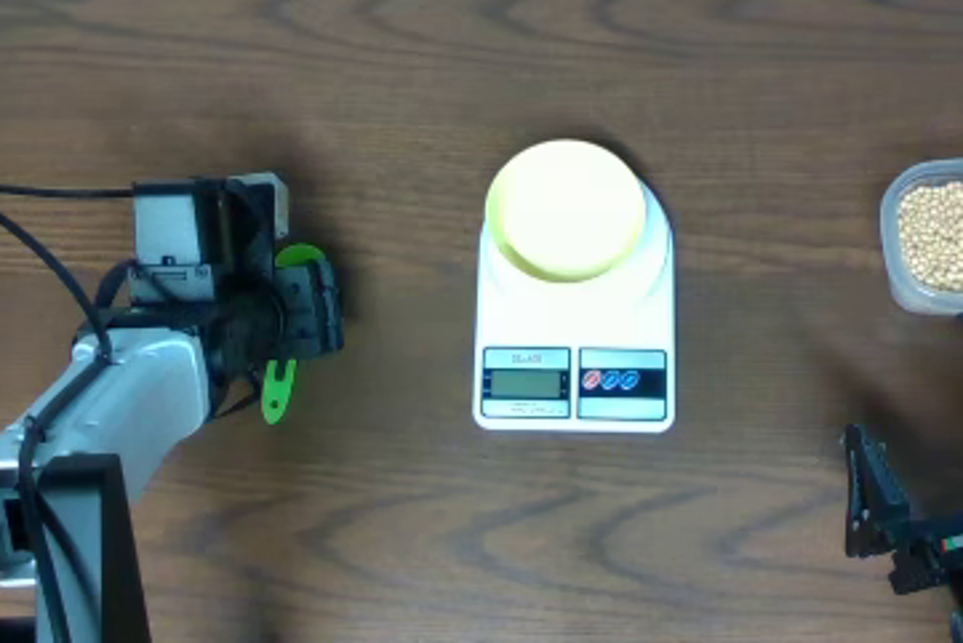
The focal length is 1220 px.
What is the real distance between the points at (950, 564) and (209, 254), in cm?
47.2
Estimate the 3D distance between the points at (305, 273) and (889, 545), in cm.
41.8
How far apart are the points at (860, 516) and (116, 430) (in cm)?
43.9
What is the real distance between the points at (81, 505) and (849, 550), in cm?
46.0
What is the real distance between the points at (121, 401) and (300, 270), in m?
0.287
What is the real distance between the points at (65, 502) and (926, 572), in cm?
47.0
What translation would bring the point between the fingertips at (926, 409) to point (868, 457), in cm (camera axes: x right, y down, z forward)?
-4.6, 2.7, -3.4
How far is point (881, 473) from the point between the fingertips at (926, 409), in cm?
7.0
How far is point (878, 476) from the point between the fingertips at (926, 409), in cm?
7.3
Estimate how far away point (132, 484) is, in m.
0.565
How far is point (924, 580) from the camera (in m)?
0.711
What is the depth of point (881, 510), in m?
0.688
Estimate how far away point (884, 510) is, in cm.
68.8
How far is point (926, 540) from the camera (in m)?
0.679
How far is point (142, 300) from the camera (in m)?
0.729
